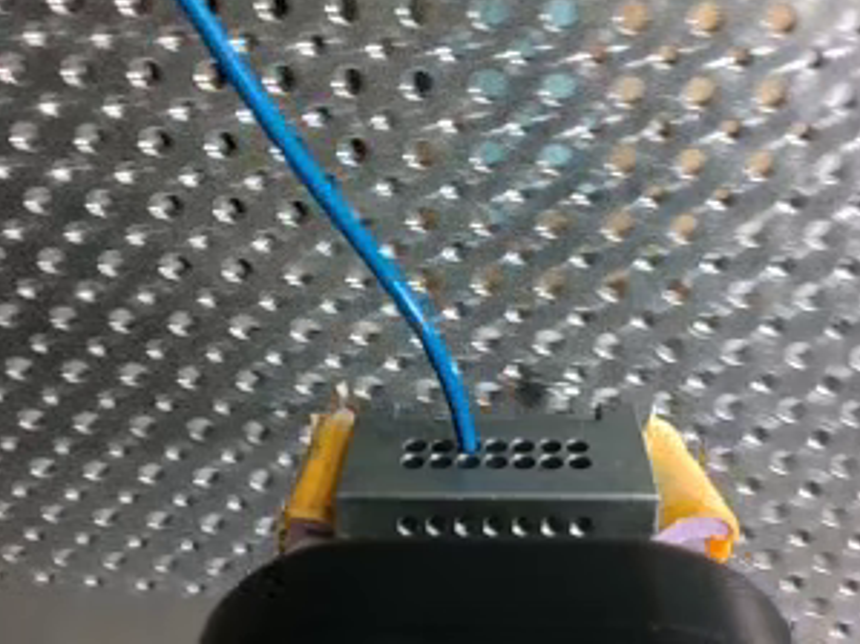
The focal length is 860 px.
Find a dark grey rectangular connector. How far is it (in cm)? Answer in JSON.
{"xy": [553, 481], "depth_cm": 11.2}
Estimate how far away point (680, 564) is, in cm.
8.4
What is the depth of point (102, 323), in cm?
29.1
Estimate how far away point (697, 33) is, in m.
0.24
